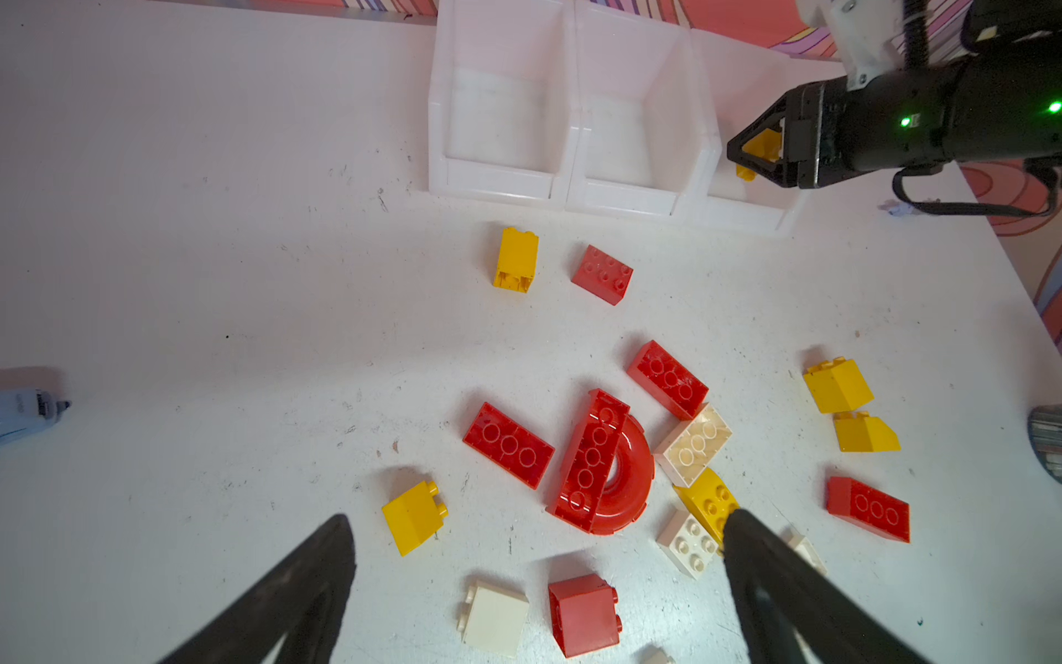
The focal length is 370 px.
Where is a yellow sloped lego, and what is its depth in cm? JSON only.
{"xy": [709, 501], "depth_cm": 30.1}
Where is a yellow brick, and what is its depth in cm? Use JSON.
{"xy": [835, 381], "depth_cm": 35.1}
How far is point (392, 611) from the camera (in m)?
0.251
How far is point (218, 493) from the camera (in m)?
0.248
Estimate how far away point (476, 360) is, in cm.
31.1
